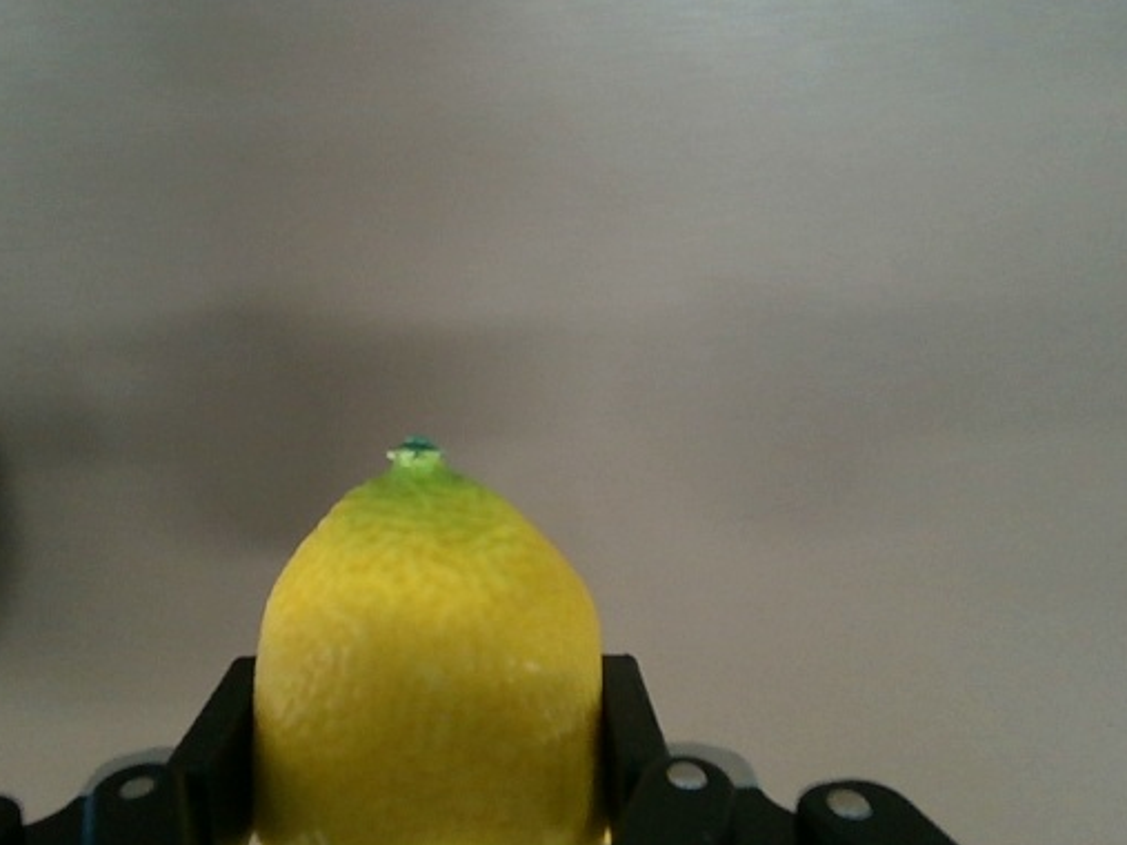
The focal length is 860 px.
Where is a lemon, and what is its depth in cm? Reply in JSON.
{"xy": [430, 665], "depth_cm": 12.2}
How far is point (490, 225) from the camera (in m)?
0.248
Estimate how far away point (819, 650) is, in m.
0.311
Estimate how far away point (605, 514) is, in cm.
28.7
